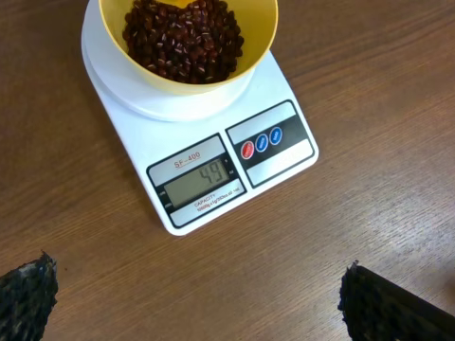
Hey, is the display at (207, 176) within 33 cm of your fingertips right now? Yep
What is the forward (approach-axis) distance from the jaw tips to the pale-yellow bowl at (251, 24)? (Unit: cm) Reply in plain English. The approach depth from the fingertips to the pale-yellow bowl at (251, 24) is about 19.2 cm.
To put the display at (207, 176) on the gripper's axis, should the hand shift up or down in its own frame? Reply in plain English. In the gripper's own frame, the vertical direction toward the display at (207, 176) is down.
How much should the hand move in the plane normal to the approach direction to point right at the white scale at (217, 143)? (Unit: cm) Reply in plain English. The in-plane displacement from the gripper axis to the white scale at (217, 143) amounts to 1.1 cm to the right and 2.0 cm down.
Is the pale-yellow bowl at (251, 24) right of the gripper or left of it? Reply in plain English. The pale-yellow bowl at (251, 24) lies to the gripper's right.
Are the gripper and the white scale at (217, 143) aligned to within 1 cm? Nope
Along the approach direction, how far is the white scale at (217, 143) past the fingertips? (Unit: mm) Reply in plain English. The fingertips would draw level with the white scale at (217, 143) after a forward move of 170 mm.
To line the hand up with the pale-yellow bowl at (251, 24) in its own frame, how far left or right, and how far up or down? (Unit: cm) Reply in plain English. The sideways and vertical offset from the gripper's axis to the pale-yellow bowl at (251, 24) is 3.7 cm to the right and 7.0 cm up.
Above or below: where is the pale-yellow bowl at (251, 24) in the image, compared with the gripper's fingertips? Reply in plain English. In the image, the pale-yellow bowl at (251, 24) is above the gripper's fingertips.
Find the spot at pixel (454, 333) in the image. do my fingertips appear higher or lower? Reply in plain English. In the image, the fingertips appear higher than the spot at pixel (454, 333).
